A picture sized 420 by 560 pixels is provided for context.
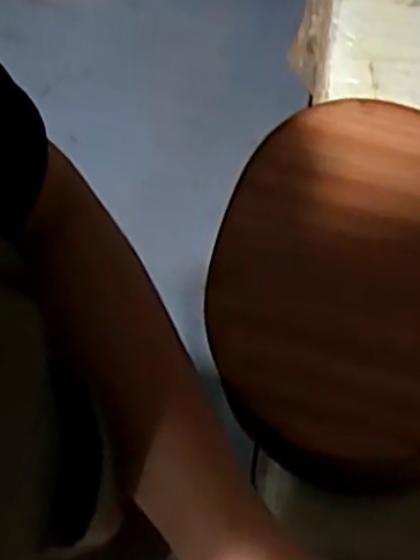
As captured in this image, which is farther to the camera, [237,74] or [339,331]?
[237,74]

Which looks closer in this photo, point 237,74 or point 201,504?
point 201,504

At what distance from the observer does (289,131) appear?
0.529 m

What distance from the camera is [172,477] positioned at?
36.4cm

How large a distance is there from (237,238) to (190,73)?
1359 millimetres

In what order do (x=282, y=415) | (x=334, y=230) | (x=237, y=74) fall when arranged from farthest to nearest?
(x=237, y=74), (x=334, y=230), (x=282, y=415)

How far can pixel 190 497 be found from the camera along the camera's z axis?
35.8cm

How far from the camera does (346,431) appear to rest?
17.89 inches

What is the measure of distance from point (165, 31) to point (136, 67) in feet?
0.372

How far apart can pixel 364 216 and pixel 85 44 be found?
145.8 centimetres

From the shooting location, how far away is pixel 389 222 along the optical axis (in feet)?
1.658

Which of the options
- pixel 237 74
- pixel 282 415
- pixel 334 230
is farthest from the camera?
pixel 237 74

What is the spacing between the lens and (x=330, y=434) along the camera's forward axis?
0.453 meters

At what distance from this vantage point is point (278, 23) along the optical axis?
173.2 centimetres

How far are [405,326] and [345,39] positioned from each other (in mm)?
324

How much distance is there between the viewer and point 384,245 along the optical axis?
0.502 metres

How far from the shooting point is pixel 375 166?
51.6cm

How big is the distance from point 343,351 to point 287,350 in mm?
35

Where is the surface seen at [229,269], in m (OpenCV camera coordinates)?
(0.013, -0.007, 0.498)

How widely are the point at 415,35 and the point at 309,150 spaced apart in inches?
9.66

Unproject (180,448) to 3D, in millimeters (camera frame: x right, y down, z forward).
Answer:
(-13, 79, 366)

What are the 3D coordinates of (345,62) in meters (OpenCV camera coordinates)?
(0.124, -0.197, 0.689)
